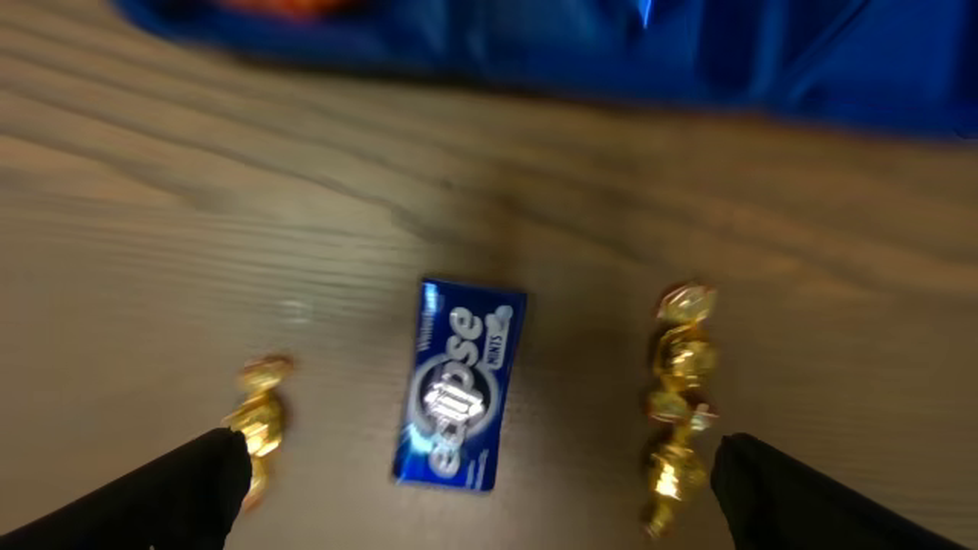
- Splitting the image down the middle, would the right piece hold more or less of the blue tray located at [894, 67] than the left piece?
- More
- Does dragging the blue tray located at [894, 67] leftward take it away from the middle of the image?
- No
